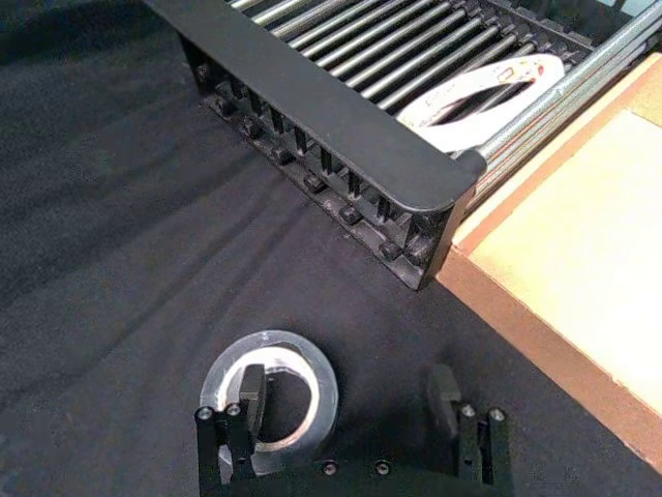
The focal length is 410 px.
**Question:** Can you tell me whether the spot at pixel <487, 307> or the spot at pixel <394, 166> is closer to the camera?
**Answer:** spot at pixel <394, 166>

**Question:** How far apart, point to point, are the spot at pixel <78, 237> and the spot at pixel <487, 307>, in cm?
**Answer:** 24

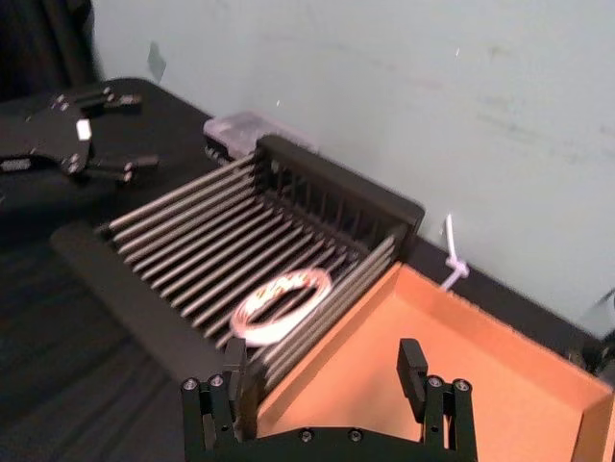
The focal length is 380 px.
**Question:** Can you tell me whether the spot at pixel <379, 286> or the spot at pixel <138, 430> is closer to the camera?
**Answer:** spot at pixel <138, 430>

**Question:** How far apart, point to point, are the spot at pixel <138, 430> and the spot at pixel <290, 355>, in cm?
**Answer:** 13

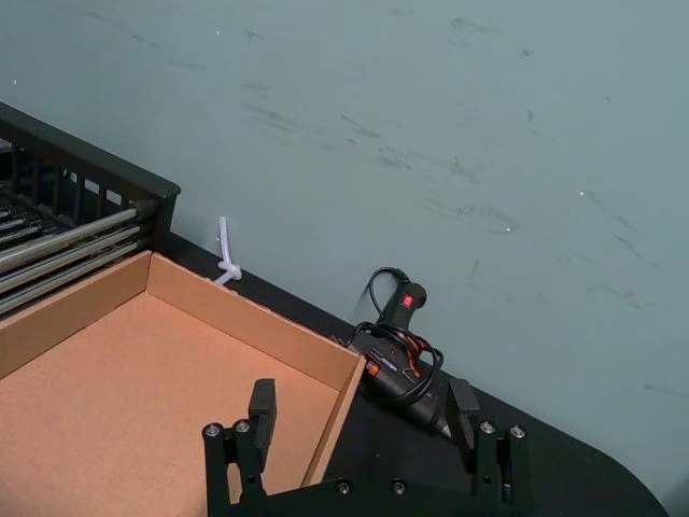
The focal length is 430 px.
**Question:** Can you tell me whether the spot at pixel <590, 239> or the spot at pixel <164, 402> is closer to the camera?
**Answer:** spot at pixel <164, 402>

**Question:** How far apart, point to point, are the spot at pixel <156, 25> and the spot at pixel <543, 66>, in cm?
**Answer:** 35

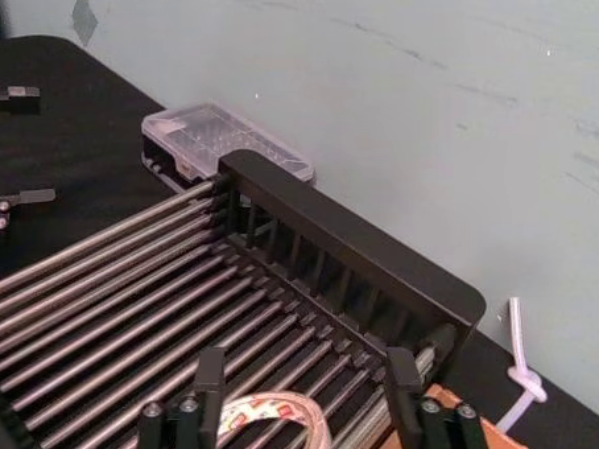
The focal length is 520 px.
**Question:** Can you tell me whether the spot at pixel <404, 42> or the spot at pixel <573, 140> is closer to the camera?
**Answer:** spot at pixel <573, 140>

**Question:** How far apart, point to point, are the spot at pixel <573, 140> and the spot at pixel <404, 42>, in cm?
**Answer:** 13

